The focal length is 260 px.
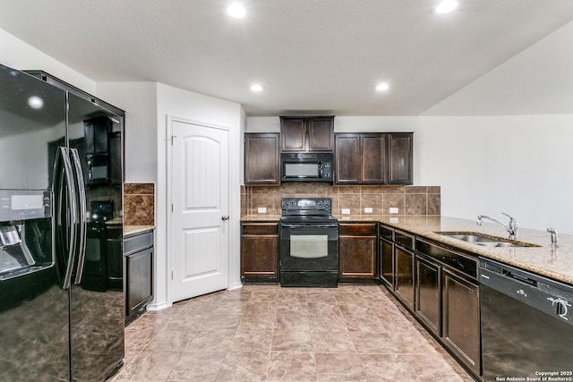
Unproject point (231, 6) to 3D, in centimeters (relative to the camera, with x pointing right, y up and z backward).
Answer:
(-35, 116, -163)

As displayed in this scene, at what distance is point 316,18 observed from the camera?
1752 mm

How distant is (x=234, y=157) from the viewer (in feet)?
11.3

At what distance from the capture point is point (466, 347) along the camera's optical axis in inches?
71.0

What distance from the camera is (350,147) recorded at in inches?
152

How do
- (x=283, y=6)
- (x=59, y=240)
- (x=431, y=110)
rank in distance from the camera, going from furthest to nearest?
(x=431, y=110)
(x=283, y=6)
(x=59, y=240)

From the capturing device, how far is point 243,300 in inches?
121

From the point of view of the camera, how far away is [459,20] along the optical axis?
5.79ft

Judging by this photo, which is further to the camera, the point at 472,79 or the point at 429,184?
the point at 429,184

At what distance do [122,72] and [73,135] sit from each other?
1.54 metres

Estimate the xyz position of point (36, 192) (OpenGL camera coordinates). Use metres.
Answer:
(-1.21, -0.01, -1.25)

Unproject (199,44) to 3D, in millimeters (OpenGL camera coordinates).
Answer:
(-699, 1175, -2080)

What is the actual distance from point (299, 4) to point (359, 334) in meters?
2.63

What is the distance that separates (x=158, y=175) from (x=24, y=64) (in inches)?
53.1

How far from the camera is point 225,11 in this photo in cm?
169

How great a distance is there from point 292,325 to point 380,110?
315 cm

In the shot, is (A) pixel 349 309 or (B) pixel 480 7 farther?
(A) pixel 349 309

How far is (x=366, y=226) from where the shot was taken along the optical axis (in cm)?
354

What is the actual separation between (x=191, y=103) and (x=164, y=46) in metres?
1.00

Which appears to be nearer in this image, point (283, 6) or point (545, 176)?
point (283, 6)

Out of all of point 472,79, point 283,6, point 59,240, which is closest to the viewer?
point 59,240

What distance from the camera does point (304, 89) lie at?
3.01 m

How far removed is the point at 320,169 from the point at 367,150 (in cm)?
75
